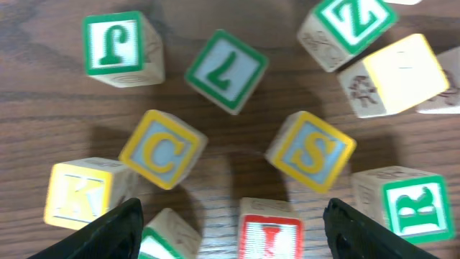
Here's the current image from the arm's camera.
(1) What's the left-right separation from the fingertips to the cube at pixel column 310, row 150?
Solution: About 0.038 m to the right, I think.
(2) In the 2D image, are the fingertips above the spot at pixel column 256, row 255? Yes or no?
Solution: Yes.
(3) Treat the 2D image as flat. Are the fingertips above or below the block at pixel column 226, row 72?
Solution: In the 2D image, the fingertips are below the block at pixel column 226, row 72.
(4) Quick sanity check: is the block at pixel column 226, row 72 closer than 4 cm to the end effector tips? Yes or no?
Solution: no
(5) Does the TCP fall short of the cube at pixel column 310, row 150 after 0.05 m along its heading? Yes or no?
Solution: no
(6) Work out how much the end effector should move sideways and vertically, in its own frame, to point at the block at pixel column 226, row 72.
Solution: Move the gripper 0.002 m to the left and 0.048 m up.
